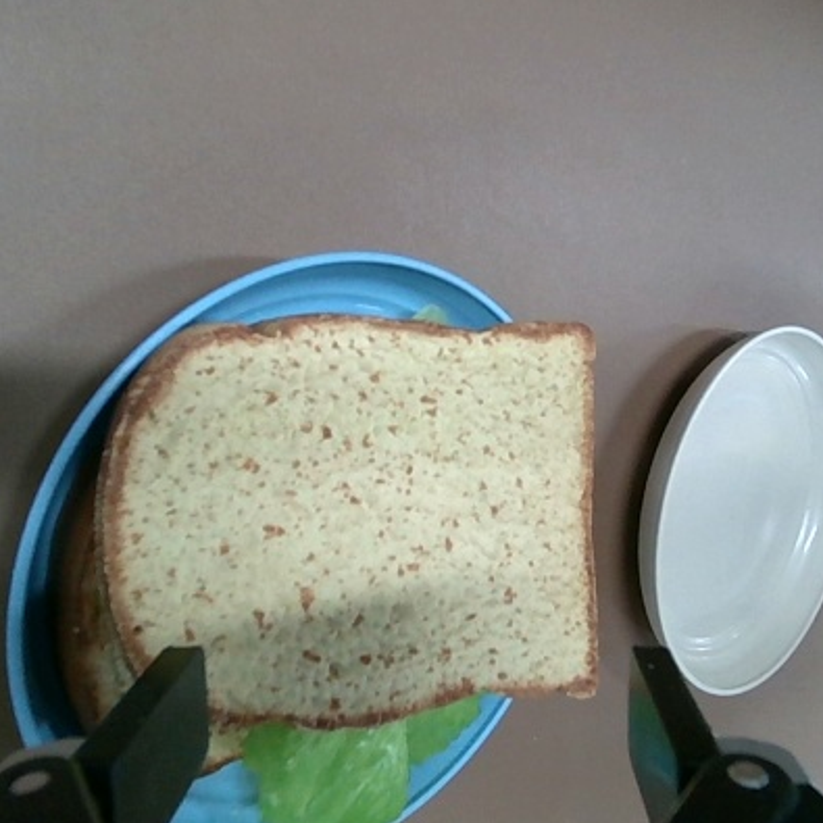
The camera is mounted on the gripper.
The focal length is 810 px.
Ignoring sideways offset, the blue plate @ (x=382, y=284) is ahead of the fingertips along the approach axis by 109 mm.
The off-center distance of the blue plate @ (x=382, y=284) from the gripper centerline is 19 mm left.
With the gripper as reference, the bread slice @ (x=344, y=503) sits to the left.
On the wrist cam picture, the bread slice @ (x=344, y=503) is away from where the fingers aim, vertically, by 20 mm up.
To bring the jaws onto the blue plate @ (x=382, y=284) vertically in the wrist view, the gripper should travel 80 mm up.
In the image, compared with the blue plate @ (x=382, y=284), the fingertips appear lower.
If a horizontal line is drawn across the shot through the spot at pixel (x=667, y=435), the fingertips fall below it.
